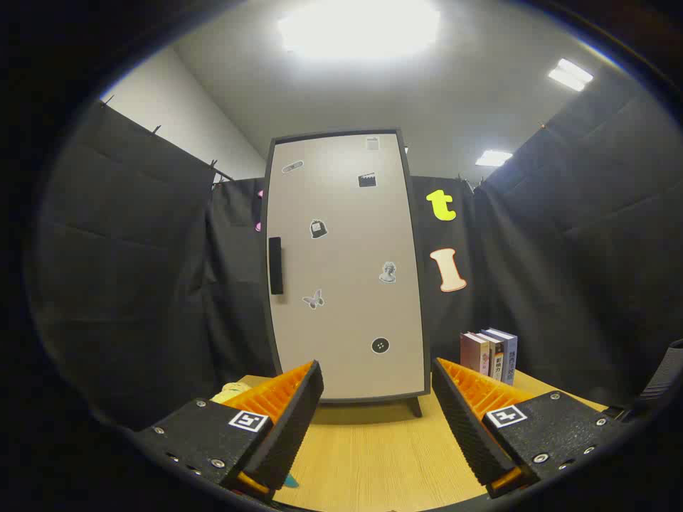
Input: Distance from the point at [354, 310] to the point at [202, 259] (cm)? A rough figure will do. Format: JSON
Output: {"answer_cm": 120}
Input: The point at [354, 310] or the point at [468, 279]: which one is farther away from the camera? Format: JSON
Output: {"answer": "point at [468, 279]"}
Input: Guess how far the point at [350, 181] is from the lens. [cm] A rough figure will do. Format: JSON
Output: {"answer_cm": 55}
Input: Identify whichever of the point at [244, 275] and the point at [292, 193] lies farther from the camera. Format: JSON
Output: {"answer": "point at [244, 275]"}
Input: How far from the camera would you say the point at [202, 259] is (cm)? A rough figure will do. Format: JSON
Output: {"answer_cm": 128}
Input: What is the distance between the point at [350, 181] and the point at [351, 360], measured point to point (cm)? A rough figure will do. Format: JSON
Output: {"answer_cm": 49}
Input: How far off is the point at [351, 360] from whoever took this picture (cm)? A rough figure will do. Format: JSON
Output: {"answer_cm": 47}
